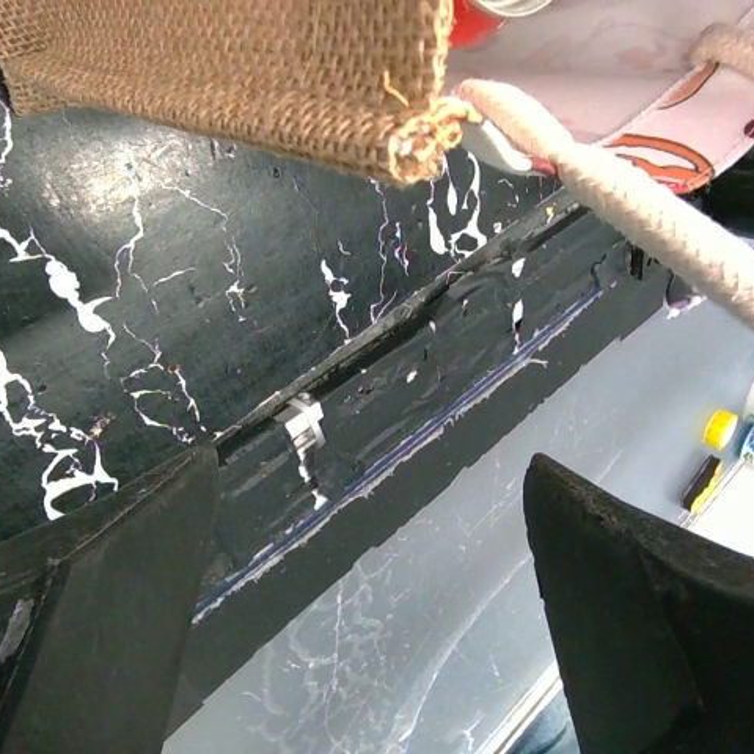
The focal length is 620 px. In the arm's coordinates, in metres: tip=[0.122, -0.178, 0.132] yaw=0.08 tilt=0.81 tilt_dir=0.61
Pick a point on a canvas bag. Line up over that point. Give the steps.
Canvas bag: at (663, 85)
Going straight down, the gripper lands at: (157, 319)
Error right in the picture ≈ 0.105 m
Error up in the picture ≈ 0.080 m
Picture right, in the arm's axes = (cos(yaw), sin(yaw)) = (cos(0.08), sin(0.08)) = (0.997, 0.080)
Picture up, in the arm's axes = (-sin(yaw), cos(yaw)) = (-0.080, 0.997)
Move = error right × picture right + error up × picture up = 0.105 × (0.997, 0.080) + 0.080 × (-0.080, 0.997) = (0.098, 0.088) m
Target = tip + move = (0.122, -0.178) + (0.098, 0.088) = (0.220, -0.090) m
Distance to move = √(0.098² + 0.088²) = 0.132 m
Lined up before the move (within 0.02 m)? 0.132 ≥ 0.02, so no
